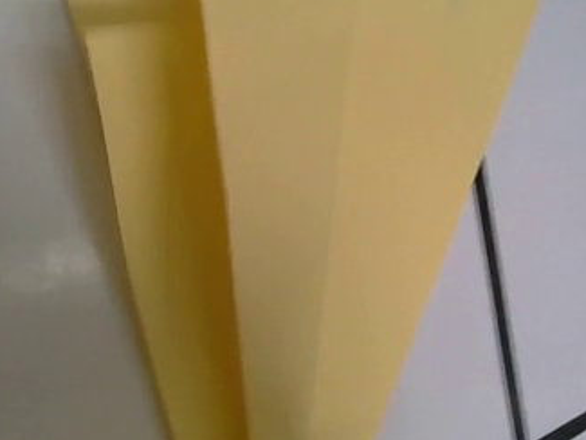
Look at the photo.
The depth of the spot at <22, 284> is 8.8 centimeters.
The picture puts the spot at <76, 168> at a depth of 9.3 centimeters.
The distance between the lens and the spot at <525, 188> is 13.9 centimeters.
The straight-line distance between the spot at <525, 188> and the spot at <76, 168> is 8.6 centimeters.
